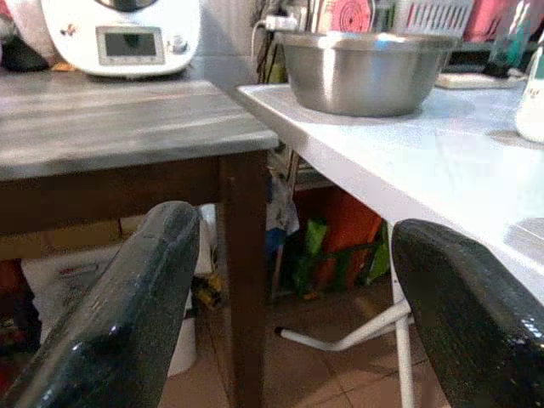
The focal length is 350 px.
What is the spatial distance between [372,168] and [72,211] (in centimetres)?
32.4

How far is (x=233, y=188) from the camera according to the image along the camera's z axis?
439 mm

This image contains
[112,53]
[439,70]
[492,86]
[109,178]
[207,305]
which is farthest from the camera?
[207,305]

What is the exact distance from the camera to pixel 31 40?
771 mm

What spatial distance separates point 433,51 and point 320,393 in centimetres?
82.4

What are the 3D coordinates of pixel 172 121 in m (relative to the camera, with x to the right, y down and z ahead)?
(-0.132, -0.105, 0.448)

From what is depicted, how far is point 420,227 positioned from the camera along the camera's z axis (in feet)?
0.298

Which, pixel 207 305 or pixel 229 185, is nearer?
pixel 229 185

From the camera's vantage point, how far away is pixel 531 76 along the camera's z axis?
390 millimetres

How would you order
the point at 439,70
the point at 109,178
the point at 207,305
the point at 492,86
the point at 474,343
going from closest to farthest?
the point at 474,343
the point at 109,178
the point at 439,70
the point at 492,86
the point at 207,305

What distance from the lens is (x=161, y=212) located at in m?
0.088

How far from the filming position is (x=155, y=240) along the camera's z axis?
0.074 m

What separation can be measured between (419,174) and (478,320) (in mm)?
280

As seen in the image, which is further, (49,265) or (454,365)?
(49,265)

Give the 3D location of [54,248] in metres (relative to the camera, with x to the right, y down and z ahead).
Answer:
(-0.560, 0.118, 0.873)

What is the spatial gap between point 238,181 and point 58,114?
10.60 inches

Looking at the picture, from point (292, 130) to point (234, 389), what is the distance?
526 millimetres

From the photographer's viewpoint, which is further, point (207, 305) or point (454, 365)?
point (207, 305)

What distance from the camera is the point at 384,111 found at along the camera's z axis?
49.4 centimetres

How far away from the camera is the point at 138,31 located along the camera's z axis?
0.676m

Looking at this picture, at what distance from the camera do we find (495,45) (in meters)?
0.868

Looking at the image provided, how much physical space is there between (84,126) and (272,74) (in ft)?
2.018

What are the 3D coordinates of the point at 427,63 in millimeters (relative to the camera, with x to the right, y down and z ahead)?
(206, -187, 459)
